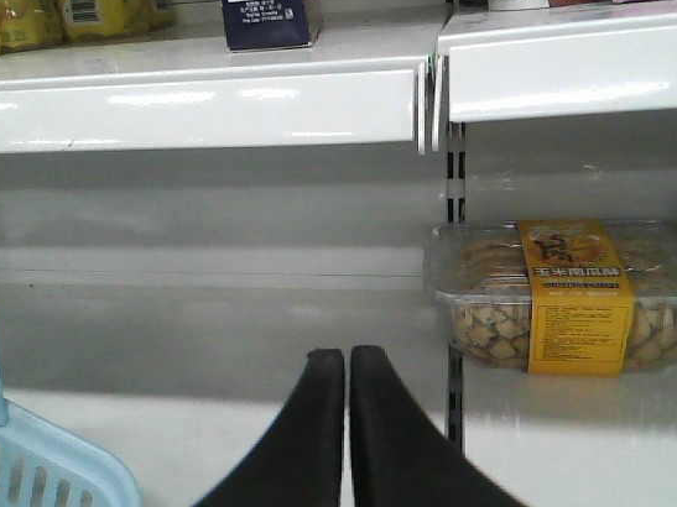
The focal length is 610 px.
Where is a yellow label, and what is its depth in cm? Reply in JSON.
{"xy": [571, 297], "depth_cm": 46.7}
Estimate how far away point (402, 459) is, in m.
0.079
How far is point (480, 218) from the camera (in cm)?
62.4
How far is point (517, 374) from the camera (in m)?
0.526
